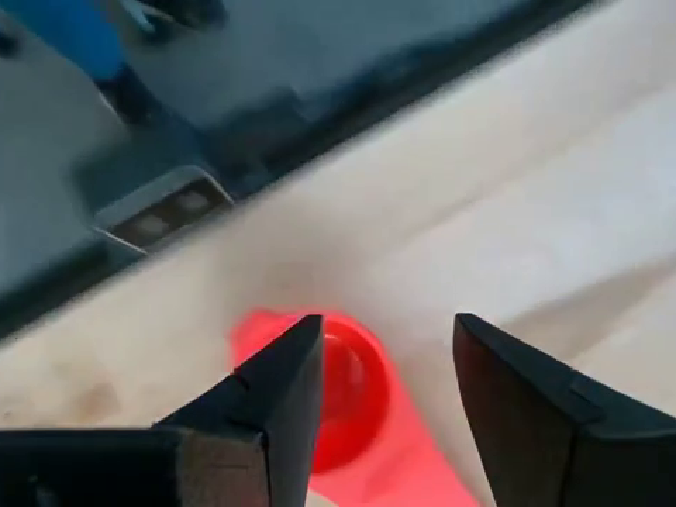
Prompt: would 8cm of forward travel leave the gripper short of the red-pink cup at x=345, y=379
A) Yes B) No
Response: B) No

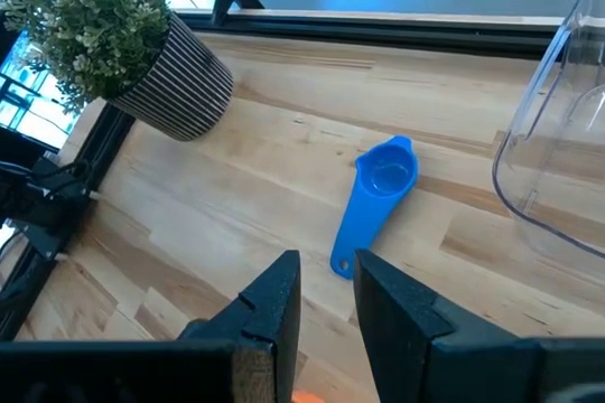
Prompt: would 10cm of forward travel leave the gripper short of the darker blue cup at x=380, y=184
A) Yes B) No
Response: A) Yes

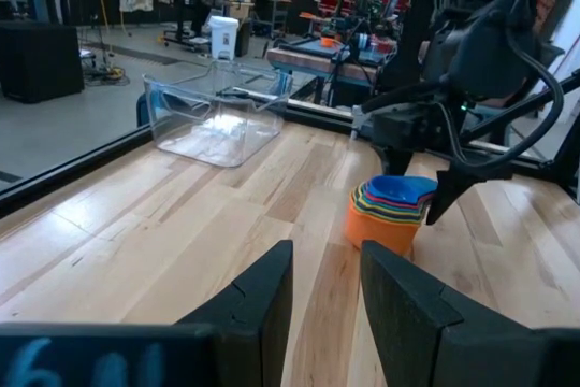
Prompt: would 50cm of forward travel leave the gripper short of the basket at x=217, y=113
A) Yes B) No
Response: B) No

